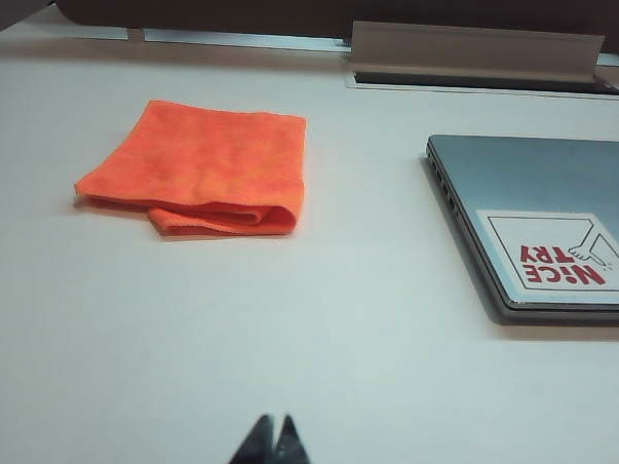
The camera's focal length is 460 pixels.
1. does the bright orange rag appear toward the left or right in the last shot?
left
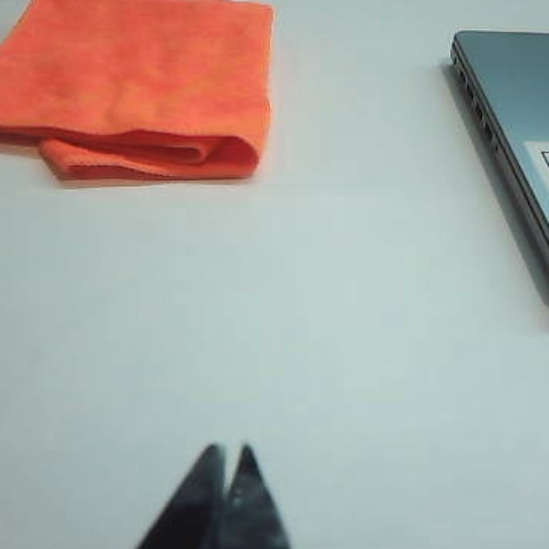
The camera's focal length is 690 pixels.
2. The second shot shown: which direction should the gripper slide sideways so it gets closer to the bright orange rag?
left
